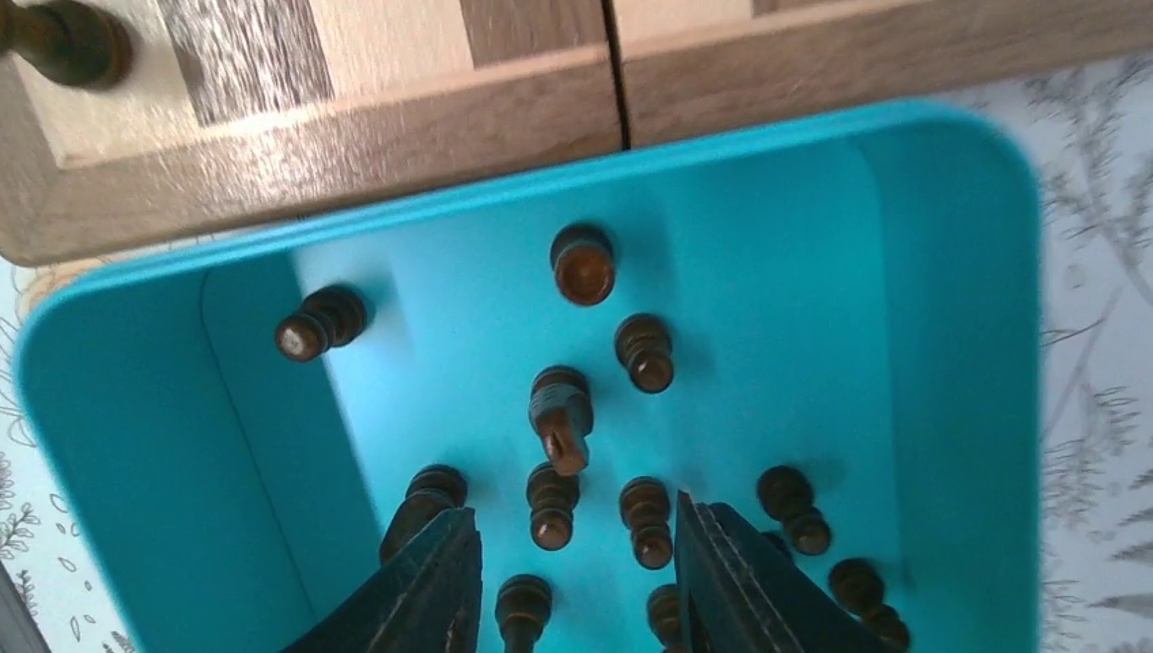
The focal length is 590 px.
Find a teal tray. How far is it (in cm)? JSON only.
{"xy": [823, 237], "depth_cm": 15.4}
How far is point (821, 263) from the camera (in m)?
0.16
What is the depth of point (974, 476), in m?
0.13
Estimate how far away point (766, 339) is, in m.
0.16
